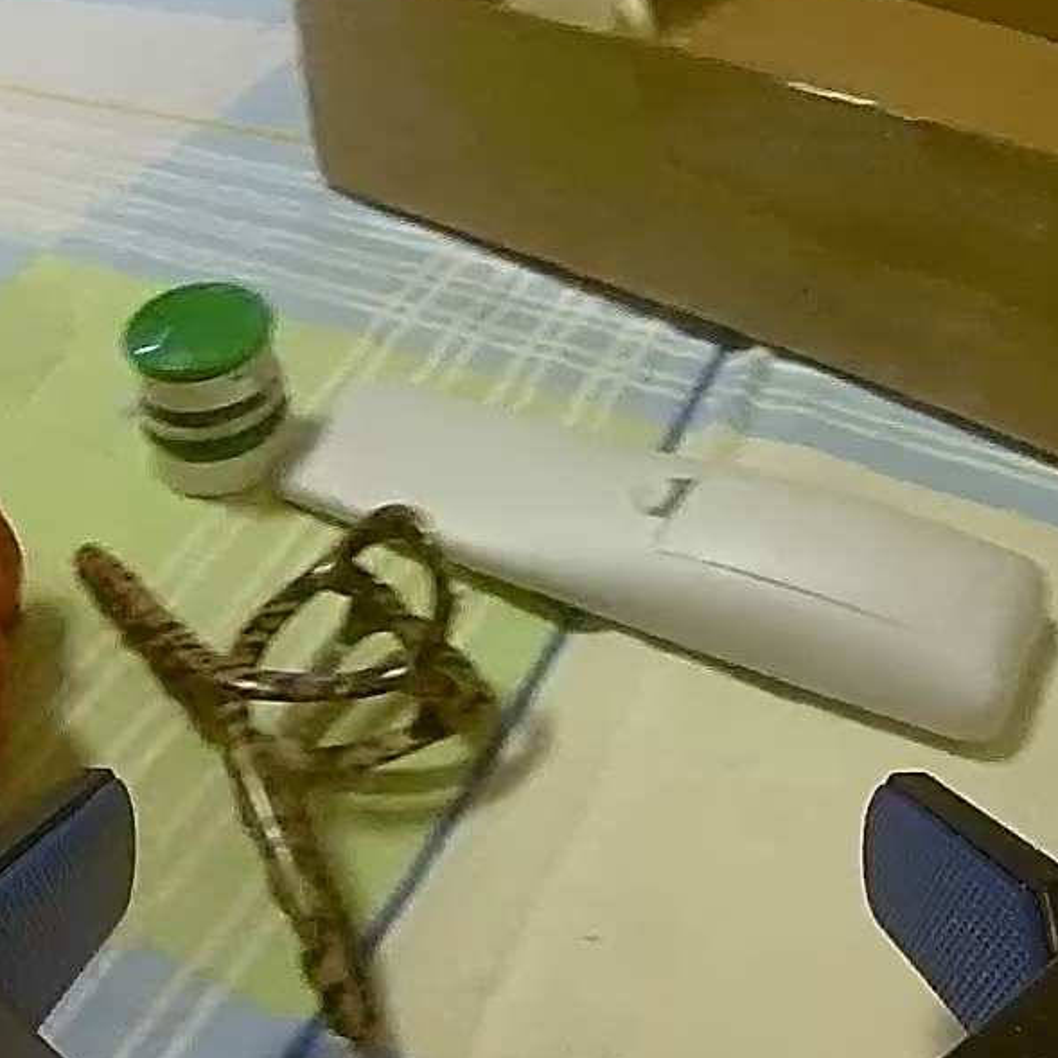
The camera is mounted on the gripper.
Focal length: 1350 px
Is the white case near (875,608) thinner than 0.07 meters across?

yep

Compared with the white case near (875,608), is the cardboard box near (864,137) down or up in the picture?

up

